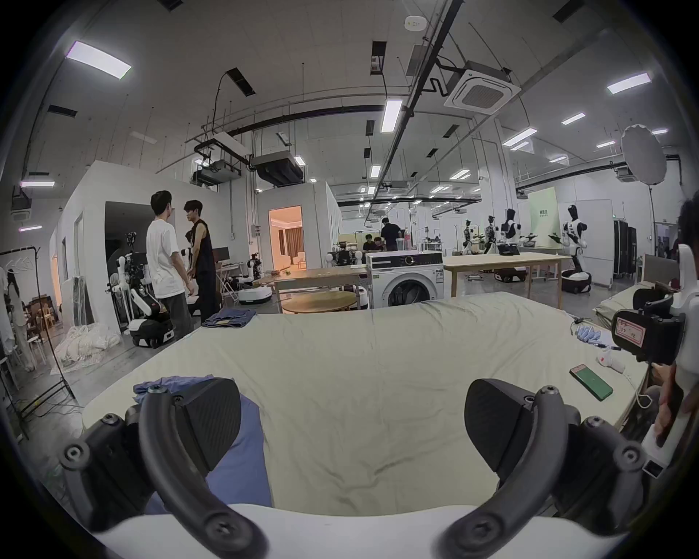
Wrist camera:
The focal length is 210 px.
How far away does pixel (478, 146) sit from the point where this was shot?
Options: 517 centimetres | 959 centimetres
517 centimetres
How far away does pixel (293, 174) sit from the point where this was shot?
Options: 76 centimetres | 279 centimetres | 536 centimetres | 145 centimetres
536 centimetres
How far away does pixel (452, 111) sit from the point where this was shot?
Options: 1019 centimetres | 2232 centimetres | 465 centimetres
465 centimetres
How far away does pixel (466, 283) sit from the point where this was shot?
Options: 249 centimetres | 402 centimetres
402 centimetres
